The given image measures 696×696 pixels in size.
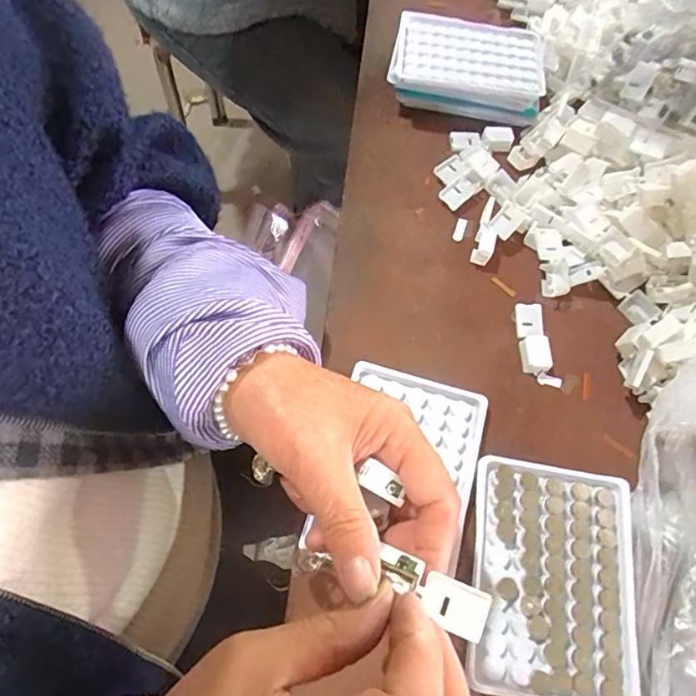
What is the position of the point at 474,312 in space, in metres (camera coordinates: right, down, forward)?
(0.097, -0.026, 0.376)

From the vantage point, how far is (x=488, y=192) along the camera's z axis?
0.427 m

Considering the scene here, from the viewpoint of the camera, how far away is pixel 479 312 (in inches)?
14.80

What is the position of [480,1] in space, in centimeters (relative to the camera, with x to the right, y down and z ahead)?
(14.5, -37.7, 54.9)

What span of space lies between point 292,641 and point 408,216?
0.327 metres

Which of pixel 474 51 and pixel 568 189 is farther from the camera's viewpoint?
pixel 474 51

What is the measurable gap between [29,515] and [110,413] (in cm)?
5.9

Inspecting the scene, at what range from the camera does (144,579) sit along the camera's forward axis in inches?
12.55

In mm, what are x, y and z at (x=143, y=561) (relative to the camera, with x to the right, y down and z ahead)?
(-129, 135, 311)

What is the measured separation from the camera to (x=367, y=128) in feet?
1.499

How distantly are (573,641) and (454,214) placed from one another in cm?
31.5

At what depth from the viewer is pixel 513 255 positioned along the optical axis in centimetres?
39.8

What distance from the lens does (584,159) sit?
1.310ft

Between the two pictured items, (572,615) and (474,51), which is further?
(474,51)

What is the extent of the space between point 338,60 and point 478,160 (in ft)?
1.615

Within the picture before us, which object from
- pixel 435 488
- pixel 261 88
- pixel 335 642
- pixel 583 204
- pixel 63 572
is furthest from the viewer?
pixel 261 88

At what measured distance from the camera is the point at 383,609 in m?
0.192

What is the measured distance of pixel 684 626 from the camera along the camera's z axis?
0.260 m

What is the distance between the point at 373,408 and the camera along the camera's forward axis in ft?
0.757

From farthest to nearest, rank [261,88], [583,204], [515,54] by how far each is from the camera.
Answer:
1. [261,88]
2. [515,54]
3. [583,204]

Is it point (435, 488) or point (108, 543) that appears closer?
point (435, 488)

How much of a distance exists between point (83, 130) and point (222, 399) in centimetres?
16.9

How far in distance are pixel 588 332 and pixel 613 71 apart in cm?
23.3
